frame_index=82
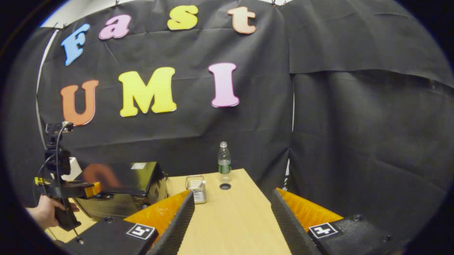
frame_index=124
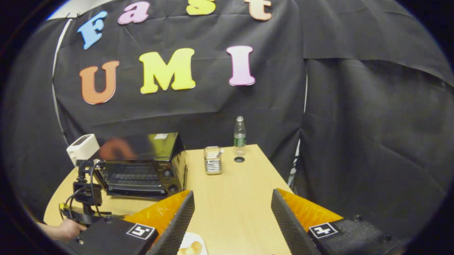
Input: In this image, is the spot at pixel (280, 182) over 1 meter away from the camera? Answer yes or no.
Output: No
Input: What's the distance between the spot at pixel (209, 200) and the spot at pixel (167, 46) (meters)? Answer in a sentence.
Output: The segment joining the spot at pixel (209, 200) and the spot at pixel (167, 46) has a length of 0.994 meters.
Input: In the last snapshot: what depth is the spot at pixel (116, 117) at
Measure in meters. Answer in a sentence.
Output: From where the picture was taken, the spot at pixel (116, 117) is about 0.838 meters away.
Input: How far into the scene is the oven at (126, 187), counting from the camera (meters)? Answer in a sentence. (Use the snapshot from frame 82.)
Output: The range from the camera to the oven at (126, 187) is 0.361 meters.
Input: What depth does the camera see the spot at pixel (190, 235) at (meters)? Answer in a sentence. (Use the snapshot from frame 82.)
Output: The estimated depth of the spot at pixel (190, 235) from the camera is 0.373 meters.
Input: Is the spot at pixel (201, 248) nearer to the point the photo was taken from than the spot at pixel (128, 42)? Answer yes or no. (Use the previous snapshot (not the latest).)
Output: Yes
